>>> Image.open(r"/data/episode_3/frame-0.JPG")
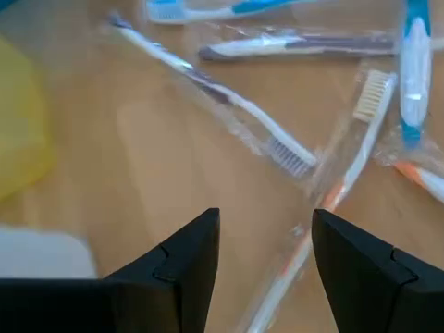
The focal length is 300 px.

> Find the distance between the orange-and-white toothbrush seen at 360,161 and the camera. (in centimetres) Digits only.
15.5
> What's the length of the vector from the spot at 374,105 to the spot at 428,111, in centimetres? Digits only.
2.9
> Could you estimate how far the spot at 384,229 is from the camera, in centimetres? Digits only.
15.0
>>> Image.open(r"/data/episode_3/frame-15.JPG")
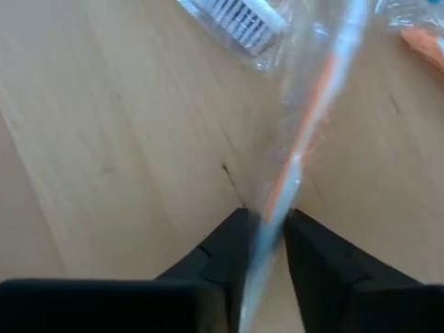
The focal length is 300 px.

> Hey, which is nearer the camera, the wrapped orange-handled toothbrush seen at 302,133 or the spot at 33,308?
spot at 33,308
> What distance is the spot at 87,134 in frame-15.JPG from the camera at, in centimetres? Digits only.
11.0
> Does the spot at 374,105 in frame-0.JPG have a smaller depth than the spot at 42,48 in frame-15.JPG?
Nope
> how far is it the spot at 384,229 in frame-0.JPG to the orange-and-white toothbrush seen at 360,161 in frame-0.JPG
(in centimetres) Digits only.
3.7
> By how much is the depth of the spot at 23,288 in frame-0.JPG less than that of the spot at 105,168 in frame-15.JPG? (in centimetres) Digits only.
7.4
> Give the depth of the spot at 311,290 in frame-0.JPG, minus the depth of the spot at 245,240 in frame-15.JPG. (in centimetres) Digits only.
7.4
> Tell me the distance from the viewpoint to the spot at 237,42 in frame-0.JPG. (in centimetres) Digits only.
19.3
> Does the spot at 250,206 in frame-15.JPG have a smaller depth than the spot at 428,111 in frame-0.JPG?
Yep
